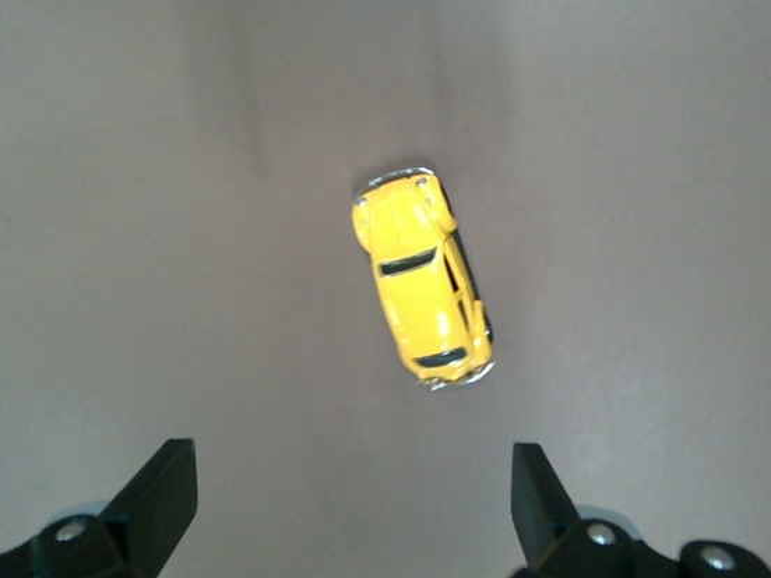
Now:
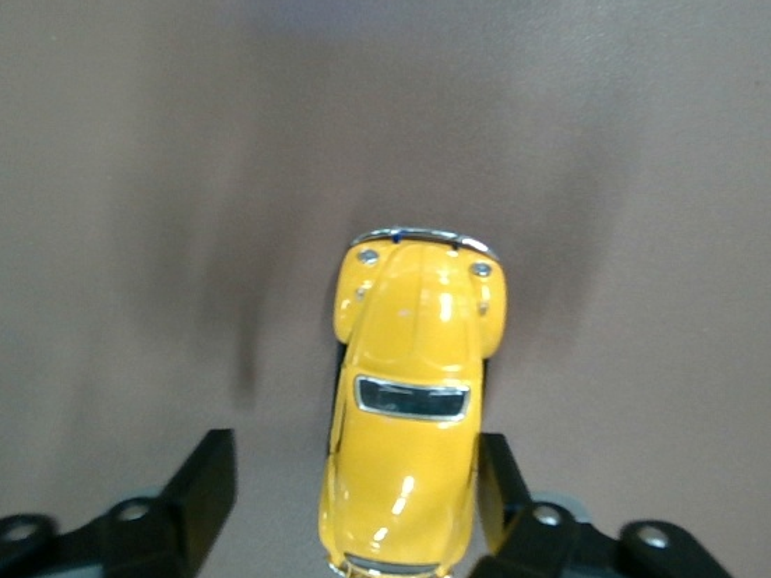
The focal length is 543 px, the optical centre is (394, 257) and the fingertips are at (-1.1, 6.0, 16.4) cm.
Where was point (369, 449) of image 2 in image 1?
[397, 295]
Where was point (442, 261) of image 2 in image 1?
[398, 186]
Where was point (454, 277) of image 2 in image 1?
[407, 191]
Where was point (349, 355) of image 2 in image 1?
[372, 256]
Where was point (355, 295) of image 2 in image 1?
[362, 223]
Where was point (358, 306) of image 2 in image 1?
[366, 228]
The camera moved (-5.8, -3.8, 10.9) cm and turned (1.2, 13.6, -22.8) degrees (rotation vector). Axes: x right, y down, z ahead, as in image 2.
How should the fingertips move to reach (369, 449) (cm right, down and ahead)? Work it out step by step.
Match in image 1: (397, 295)
Lens distortion: small
With the camera's turn undone = (397, 295) rotated by (-1.2, -13.6, 22.8) degrees = (251, 280)
Shift in y = 280 - 449 = -169 px
Pixels from centre = 280 - 257 = 23 px
Depth = (focal length * move down - pixels from centre * move ahead) / shift = (543 * (-3.8) - 23 * 10.9) / (-169) = (-2063.4 - 250.7) / (-169) = -2314.1 / (-169) = 13.7 cm
Right of the camera = (x - centre x) * depth / focal length = (369 - 394) * 13.7 / 543 = -0.6 cm
Down from the camera = (y - centre y) * depth / focal length = (449 - 257) * 13.7 / 543 = 4.8 cm
Offset = (right, down, depth) - fingertips = (-0.6, 4.8, 13.7) - (-1.1, 6.0, 16.4) = (0.5, -1.2, -2.7) cm
Between the fingers? maybe
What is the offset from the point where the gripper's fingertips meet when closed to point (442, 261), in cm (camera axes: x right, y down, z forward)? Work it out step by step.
Match in image 1: (398, 186)
Lens distortion: small
With the camera's turn undone = (398, 186) rotated by (-1.2, -13.6, 22.8) degrees = (296, 177)
Shift in x = 296 - 442 = -146 px
Pixels from centre = 296 - 394 = -98 px
Depth = (focal length * move right - pixels from centre * move ahead) / shift = (543 * (-5.8) - (-98) * 10.9) / (-146) = (-3149.4 - (-1068.2)) / (-146) = -2081.2 / (-146) = 14.3 cm
Right of the camera = (x - centre x) * depth / focal length = (442 - 394) * 14.3 / 543 = 1.3 cm
Down from the camera = (y - centre y) * depth / focal length = (261 - 257) * 14.3 / 543 = 0.1 cm
Offset = (right, down, depth) - fingertips = (1.3, 0.1, 14.3) - (-1.1, 6.0, 16.4) = (2.4, -5.9, -2.1) cm
Between the fingers? no
